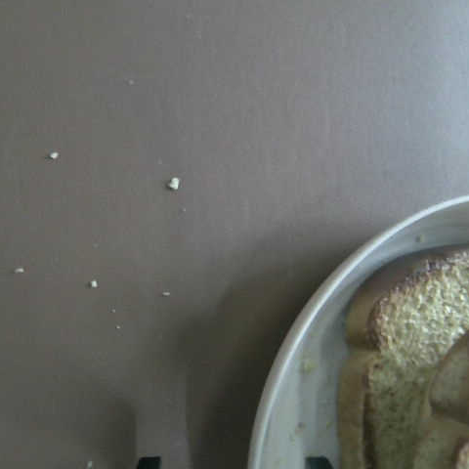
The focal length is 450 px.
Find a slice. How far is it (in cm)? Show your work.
Pixel: (426, 298)
Endpoints: (341, 447), (468, 247)
Apparent size = √((468 − 341)² + (447 − 247)²) = 237 px
Real size ≈ 8.9 cm
Distance from the camera = focal length × real size / apparent size = 450 × 8.9 / 237 = 16.9 cm
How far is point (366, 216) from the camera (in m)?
0.182
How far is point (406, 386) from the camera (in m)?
0.161
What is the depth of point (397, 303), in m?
0.161
